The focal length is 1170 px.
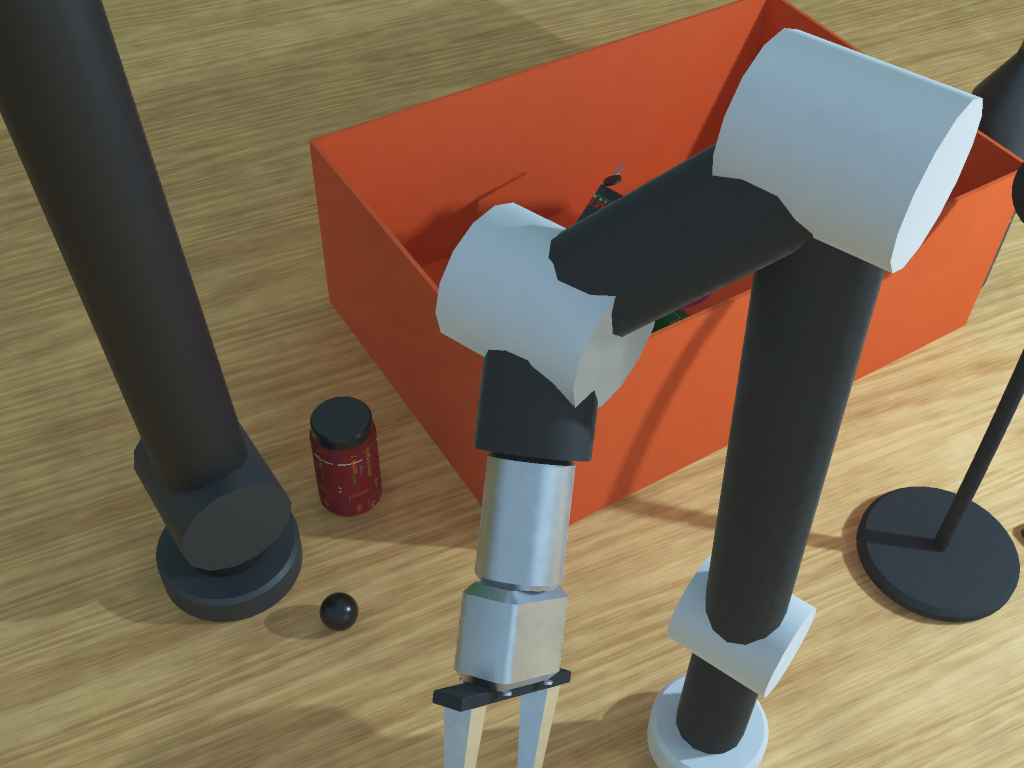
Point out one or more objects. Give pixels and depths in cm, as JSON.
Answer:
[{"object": "ball", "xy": [339, 611], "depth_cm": 101.2}]

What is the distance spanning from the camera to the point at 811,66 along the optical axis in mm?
444

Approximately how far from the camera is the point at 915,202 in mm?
431

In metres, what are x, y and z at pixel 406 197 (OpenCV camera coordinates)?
(-0.116, -0.205, 1.278)

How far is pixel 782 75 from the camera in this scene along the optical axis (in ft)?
1.463

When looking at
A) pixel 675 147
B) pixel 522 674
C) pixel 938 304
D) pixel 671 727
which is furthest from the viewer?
pixel 675 147

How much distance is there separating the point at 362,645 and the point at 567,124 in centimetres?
64.5

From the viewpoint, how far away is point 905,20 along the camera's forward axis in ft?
5.809

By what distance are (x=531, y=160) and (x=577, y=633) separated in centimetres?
57.2

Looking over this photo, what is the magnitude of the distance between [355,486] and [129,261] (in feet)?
1.268

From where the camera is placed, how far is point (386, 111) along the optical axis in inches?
62.16

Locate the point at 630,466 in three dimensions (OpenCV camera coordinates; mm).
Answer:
(113, 79, 1109)

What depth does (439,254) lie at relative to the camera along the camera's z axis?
1.365m

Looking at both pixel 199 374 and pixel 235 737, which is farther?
pixel 235 737

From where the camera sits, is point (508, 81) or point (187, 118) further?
point (187, 118)

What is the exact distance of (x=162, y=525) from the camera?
1.109 meters

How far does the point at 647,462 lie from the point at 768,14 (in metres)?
0.613

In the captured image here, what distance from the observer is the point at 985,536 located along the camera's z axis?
1099mm
